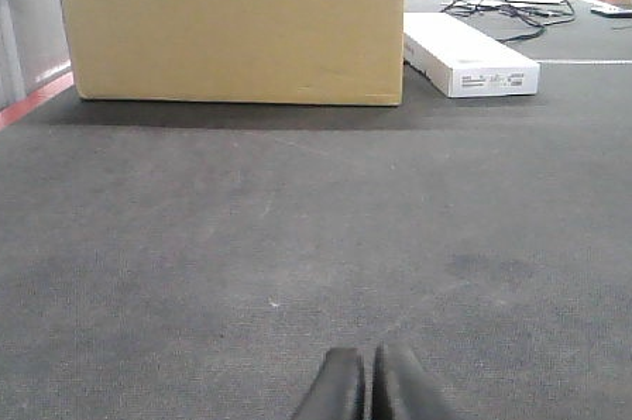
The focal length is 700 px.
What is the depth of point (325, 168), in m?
0.74
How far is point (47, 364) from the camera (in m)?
0.42
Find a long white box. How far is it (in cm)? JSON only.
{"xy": [464, 62], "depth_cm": 104.9}
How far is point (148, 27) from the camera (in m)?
0.93
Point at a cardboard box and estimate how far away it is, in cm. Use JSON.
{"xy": [192, 6], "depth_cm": 91.8}
